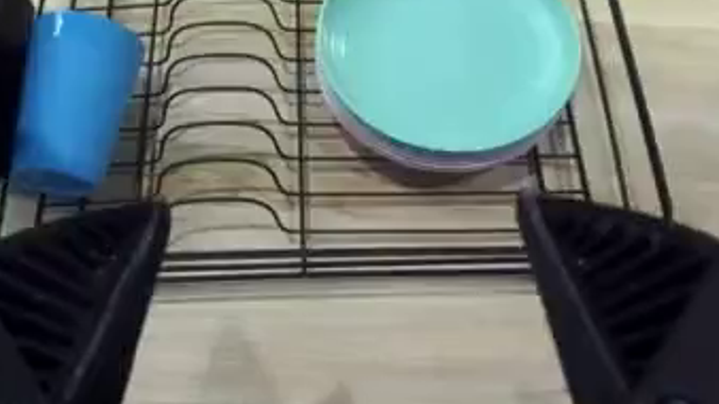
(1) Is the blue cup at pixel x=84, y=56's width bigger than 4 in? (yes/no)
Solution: no
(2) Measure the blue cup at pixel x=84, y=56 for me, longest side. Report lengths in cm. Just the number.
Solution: 11.6
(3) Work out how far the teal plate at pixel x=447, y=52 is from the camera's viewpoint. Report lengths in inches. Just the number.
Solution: 21.0
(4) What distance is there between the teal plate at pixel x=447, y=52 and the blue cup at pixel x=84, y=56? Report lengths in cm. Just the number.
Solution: 23.8
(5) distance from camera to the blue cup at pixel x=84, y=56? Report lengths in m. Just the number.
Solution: 0.483
